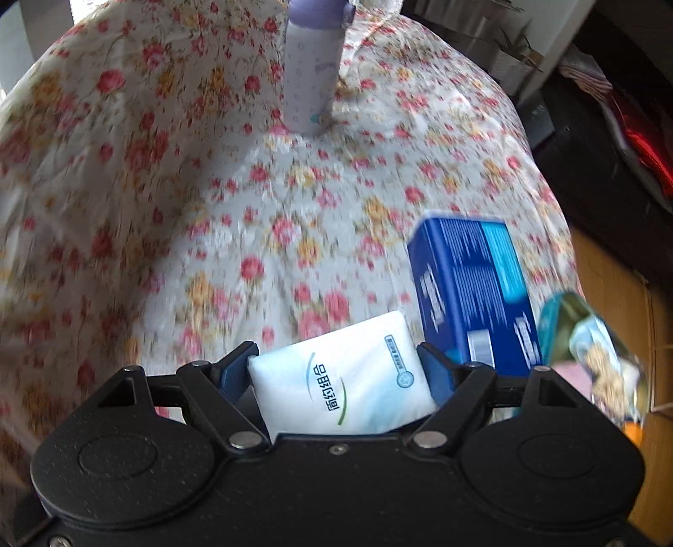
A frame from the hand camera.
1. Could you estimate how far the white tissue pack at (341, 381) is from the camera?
~12.0 cm.
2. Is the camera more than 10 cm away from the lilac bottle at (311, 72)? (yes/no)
Yes.
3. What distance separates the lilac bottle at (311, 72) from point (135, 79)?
~18.0 cm.
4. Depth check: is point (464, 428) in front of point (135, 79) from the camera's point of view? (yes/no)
Yes.
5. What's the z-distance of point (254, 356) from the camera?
~12.6 cm.
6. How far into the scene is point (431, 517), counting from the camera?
~3.9 cm.
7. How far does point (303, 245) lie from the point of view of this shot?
~29.7 cm.
